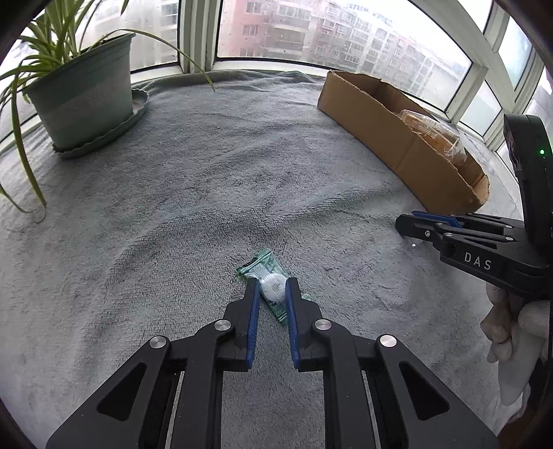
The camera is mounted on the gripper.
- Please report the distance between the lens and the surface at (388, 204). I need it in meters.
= 0.187
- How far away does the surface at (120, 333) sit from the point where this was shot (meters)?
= 0.094
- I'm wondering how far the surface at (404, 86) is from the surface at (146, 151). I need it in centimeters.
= 66.5
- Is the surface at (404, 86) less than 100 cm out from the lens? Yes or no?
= yes
